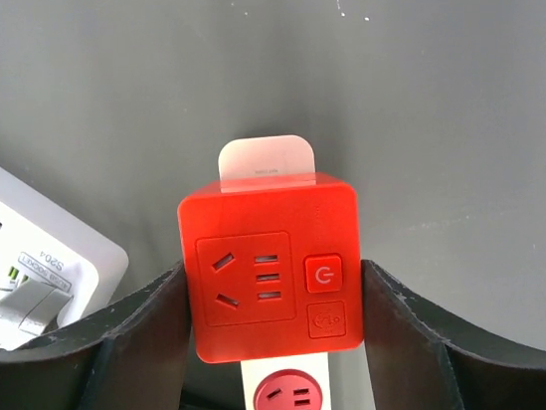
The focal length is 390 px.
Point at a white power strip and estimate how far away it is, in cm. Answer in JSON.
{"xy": [24, 237], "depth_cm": 21.4}
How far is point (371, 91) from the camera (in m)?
0.202
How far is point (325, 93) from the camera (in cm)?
20.5
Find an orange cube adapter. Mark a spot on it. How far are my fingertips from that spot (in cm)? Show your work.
Where the fingertips would meet: pixel (278, 268), depth ≈ 14.9 cm
Orange cube adapter: pixel (272, 242), depth ≈ 12.4 cm
Forward = object depth - fingertip depth = 12.4 - 14.9 = -2.5 cm
Right of the fingertips ≈ -0.1 cm
Down from the fingertips ≈ -1.2 cm
Distance = sqrt(forward^2 + right^2 + down^2) = sqrt((-2.5)^2 + (-0.1)^2 + (-1.2)^2) = 2.8 cm
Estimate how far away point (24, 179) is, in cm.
24.1
